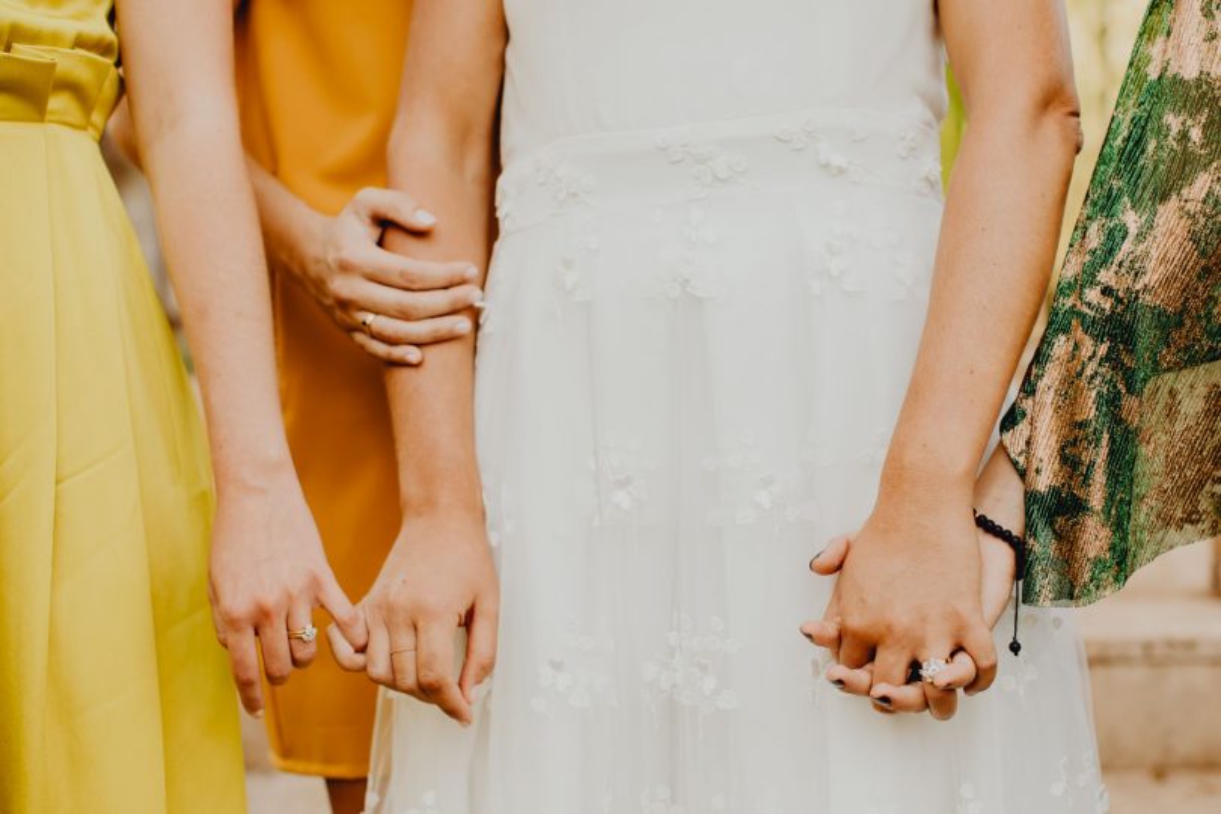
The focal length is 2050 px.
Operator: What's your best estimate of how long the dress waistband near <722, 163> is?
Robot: 0.9 feet
